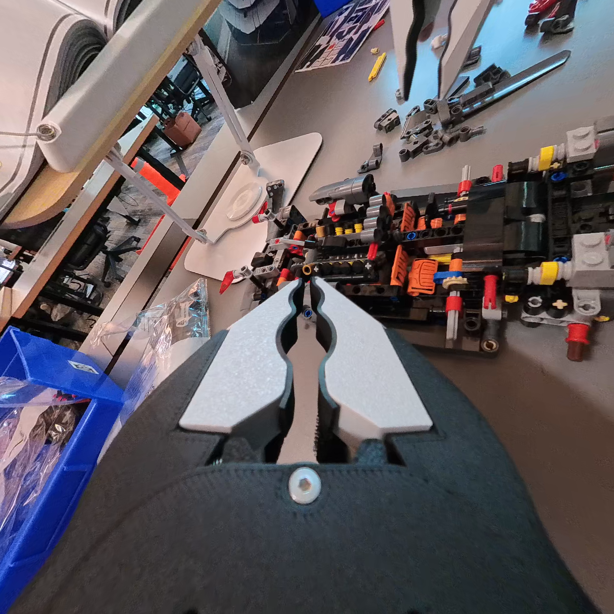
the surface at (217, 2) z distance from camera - 23.9 cm
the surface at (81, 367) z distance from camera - 34.7 cm
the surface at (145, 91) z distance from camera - 21.4 cm
